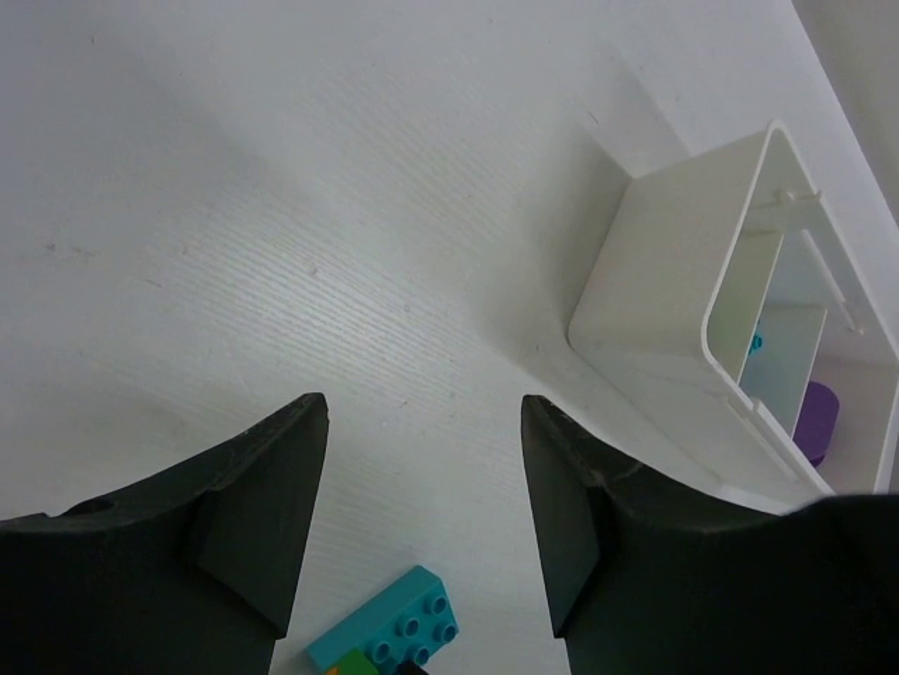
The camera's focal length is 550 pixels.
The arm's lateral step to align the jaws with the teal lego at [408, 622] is 1.4 cm left.
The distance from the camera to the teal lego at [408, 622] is 23.8 cm.
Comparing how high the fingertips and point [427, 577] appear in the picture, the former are higher.
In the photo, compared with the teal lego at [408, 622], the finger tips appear higher.
